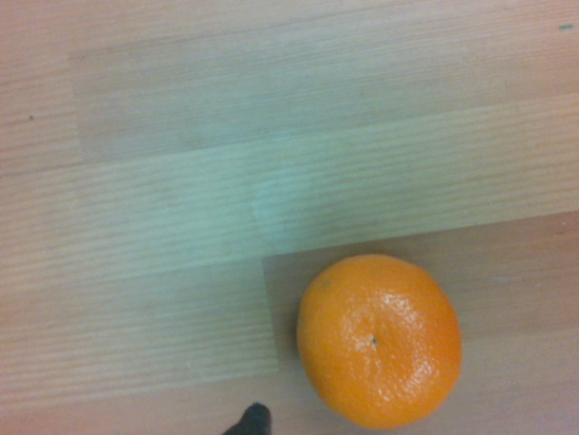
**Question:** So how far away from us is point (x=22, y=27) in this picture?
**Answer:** 0.194m

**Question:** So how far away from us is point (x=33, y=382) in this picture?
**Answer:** 0.190m

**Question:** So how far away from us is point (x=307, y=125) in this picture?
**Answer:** 0.194m

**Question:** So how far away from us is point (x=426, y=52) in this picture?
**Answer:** 0.196m

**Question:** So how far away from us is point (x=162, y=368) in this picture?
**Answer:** 0.191m

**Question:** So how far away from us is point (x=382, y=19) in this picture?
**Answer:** 0.196m

